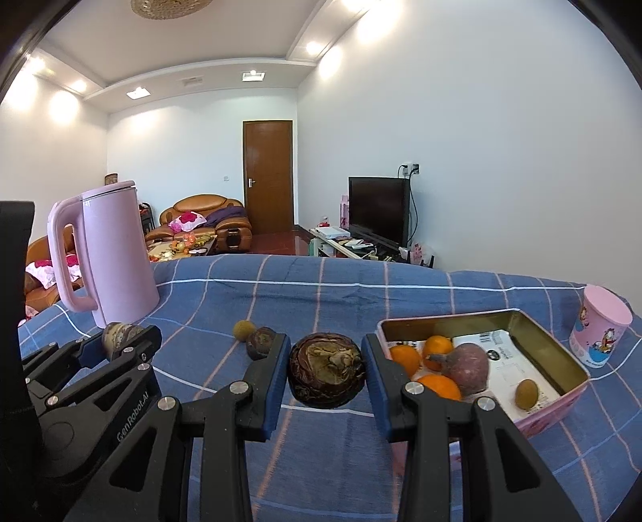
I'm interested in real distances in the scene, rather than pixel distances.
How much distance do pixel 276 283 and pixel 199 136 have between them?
14.224 ft

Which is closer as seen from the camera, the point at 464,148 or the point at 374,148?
the point at 464,148

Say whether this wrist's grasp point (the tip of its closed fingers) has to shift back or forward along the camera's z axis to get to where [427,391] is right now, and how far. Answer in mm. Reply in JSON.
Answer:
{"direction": "back", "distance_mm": 54}

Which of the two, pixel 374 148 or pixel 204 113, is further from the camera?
pixel 204 113

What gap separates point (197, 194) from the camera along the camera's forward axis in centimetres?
361.6

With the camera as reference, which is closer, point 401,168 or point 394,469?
point 394,469

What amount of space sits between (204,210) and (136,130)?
2.20 metres

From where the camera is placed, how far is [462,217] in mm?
1191

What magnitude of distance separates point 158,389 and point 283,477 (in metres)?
0.10

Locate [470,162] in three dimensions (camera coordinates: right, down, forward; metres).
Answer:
(0.783, -0.615, 1.050)

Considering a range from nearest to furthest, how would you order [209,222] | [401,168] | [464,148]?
[464,148] < [401,168] < [209,222]

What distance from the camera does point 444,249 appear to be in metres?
1.36

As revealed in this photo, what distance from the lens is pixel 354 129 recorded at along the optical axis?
2123 millimetres

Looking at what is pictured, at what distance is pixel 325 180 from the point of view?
2.96 metres

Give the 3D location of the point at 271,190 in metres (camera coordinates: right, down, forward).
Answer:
(-0.929, -1.511, 4.079)

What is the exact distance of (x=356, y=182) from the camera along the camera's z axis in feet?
6.32

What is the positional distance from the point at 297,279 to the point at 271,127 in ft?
14.31

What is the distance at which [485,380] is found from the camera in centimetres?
16.6

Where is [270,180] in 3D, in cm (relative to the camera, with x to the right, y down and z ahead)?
(-94.2, -167.7, 402.6)

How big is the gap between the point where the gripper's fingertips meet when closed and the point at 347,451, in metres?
0.10

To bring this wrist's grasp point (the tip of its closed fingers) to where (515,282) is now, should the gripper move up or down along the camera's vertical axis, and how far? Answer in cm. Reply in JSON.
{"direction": "up", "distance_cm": 2.8}

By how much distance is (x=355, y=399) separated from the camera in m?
0.20

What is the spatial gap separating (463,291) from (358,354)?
25.1 cm

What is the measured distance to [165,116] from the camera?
293.0 cm

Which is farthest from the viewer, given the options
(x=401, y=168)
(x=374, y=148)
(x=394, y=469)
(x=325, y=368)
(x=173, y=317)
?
(x=374, y=148)

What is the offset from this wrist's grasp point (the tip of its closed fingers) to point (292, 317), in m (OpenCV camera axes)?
(-0.042, 0.015, 0.182)

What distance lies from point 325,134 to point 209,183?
215.0cm
